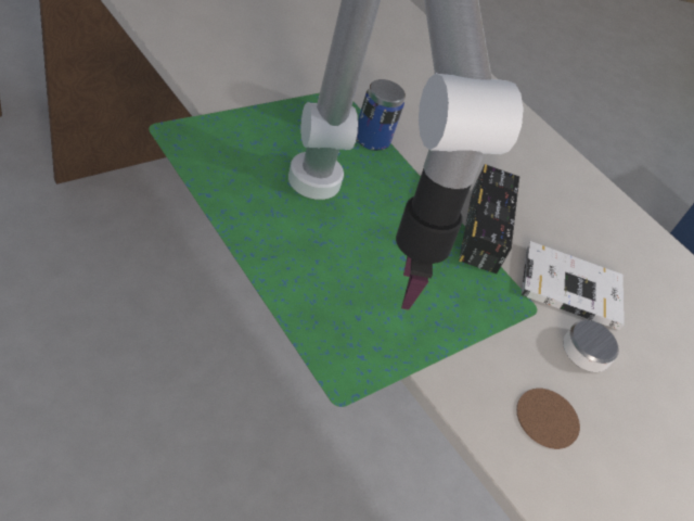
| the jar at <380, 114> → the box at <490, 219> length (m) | 0.29 |
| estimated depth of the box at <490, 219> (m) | 1.24 |
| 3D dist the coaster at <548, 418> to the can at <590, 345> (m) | 0.15 |
